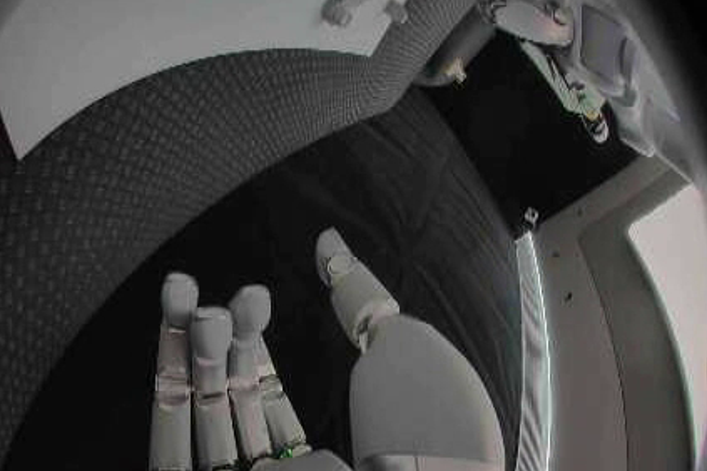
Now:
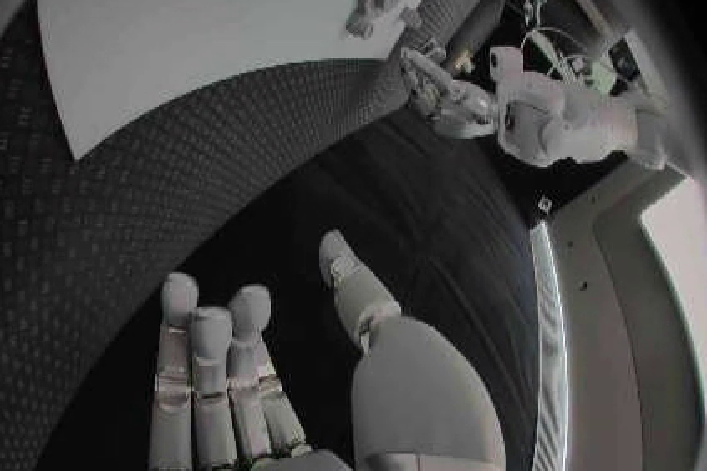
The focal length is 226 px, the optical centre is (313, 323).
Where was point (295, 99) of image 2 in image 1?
[267, 90]
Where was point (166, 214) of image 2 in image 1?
[125, 209]
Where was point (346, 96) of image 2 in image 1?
[327, 91]
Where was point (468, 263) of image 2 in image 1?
[453, 269]
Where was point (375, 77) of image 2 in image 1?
[358, 74]
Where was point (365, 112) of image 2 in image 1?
[348, 111]
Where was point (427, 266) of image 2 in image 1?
[411, 271]
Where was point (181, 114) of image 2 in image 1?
[136, 104]
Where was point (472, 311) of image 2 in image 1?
[456, 318]
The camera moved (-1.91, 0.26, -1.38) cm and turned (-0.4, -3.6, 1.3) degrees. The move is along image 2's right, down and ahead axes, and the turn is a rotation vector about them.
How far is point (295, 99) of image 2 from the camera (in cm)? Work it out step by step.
Match in image 1: (267, 90)
Lens distortion: too large to triangulate
Depth by eye ~ 18.6 cm
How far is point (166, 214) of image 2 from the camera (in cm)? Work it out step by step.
Match in image 1: (125, 209)
Lens distortion: too large to triangulate
Depth by eye ~ 15.0 cm
